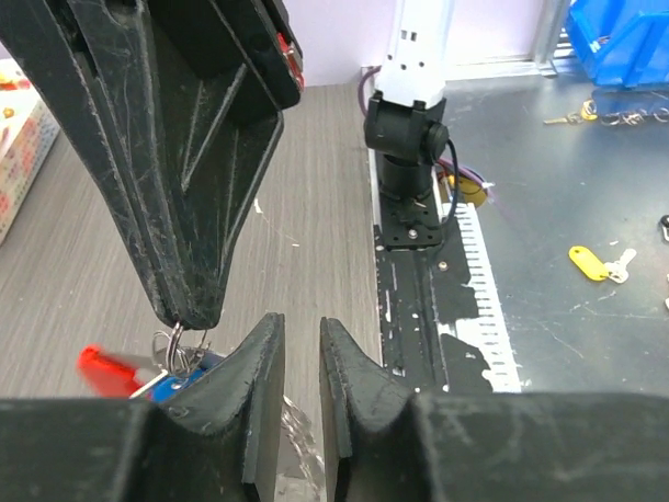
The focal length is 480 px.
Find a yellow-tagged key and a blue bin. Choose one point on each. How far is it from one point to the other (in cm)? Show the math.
Yellow-tagged key: at (582, 257), depth ≈ 52.6 cm
Blue bin: at (644, 41), depth ≈ 65.3 cm
Offset across the image ≈ 34.4 cm
Depth offset = 65.3 - 52.6 = 12.7 cm
Total distance = √(offset across the image² + depth offset²) = √(34.4² + 12.7²) = 36.7 cm
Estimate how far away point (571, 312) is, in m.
0.49
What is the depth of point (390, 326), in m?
0.50
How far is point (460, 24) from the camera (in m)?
0.74
